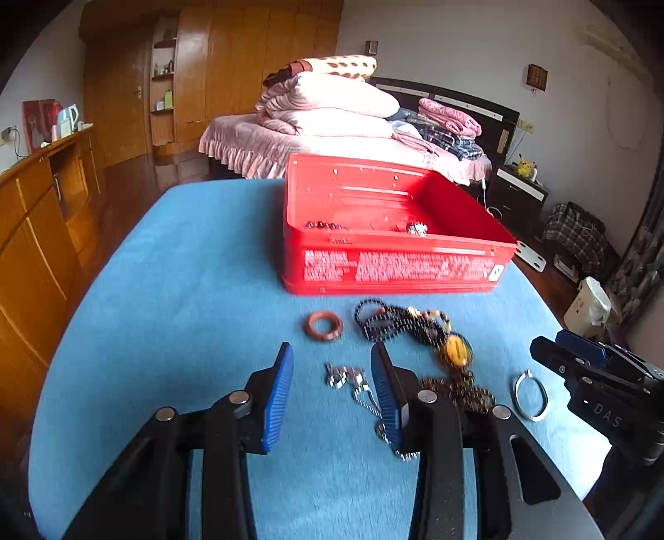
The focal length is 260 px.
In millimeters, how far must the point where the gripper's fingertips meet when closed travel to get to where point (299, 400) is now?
53

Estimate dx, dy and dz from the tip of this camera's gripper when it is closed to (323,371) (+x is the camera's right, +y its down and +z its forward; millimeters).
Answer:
(-6, 28, 43)

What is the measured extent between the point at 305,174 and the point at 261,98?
3.844 ft

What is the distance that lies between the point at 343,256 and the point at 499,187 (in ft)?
7.094

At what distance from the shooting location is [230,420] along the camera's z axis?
63 millimetres

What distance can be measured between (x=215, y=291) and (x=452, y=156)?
67.42 inches

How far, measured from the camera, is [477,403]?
5.88 inches

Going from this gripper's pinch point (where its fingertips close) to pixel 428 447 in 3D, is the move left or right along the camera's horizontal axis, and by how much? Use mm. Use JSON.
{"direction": "right", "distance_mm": 25}

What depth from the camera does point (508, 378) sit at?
0.176m

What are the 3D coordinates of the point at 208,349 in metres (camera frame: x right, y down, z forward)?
(-0.093, 0.050, 0.172)

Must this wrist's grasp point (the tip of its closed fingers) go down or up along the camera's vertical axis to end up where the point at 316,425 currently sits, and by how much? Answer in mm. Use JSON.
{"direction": "down", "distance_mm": 55}

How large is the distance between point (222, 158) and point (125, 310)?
167.4cm

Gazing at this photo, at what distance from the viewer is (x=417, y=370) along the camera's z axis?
7.07 inches

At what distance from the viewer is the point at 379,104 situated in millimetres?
1083

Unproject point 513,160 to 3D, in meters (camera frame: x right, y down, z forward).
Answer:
(1.684, -1.140, 1.725)

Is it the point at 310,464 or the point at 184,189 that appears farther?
the point at 184,189

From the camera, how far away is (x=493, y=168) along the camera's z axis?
179.3cm

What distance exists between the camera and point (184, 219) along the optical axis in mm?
304

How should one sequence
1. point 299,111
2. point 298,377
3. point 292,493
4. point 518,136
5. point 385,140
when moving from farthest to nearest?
1. point 518,136
2. point 385,140
3. point 299,111
4. point 298,377
5. point 292,493

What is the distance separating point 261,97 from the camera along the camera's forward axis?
1.091 m

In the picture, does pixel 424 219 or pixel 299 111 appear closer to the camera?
pixel 424 219

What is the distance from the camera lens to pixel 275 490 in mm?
108

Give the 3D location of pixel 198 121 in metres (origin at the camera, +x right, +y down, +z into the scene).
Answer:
(-1.645, -1.980, 2.354)

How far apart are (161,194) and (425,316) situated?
2.155 m

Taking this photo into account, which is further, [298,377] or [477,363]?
[477,363]

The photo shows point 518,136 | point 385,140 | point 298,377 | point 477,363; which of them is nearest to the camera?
point 298,377

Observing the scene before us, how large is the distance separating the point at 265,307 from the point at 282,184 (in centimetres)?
27.6
